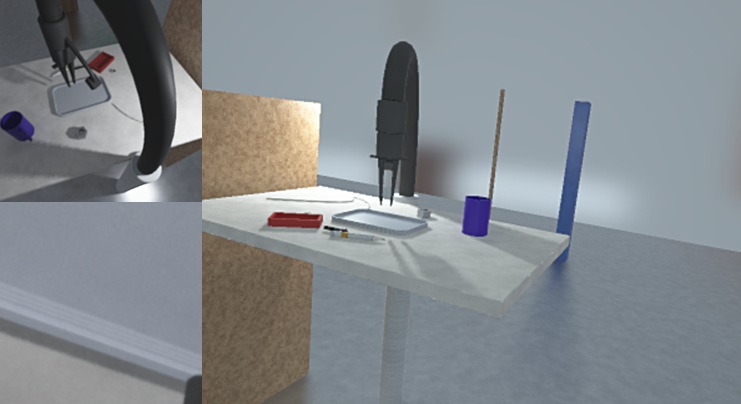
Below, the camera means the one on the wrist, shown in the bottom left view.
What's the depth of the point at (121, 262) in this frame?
About 7.0 in from the camera.
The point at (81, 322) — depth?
7.5 in.
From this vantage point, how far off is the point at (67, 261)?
About 7.1 in from the camera.
